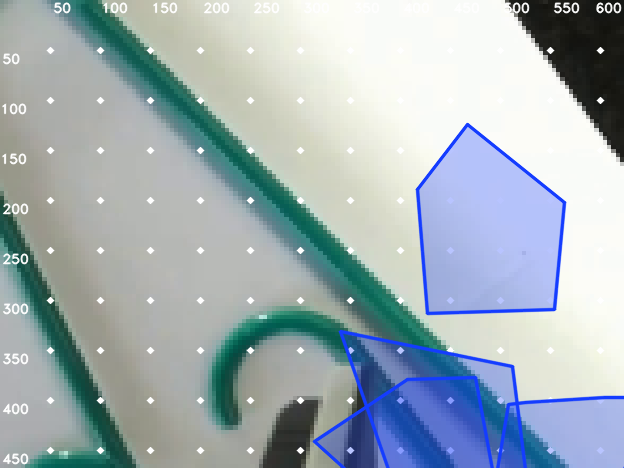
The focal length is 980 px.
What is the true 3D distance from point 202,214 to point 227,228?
1.0 centimeters
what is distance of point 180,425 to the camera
37.5 centimeters
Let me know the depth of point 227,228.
35.9 centimeters
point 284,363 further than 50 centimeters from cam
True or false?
false
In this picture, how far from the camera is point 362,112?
34.4 centimeters
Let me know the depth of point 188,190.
35.9 centimeters
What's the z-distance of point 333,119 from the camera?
34.6 centimeters
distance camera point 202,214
35.9 centimeters
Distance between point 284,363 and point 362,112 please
9.6 centimeters
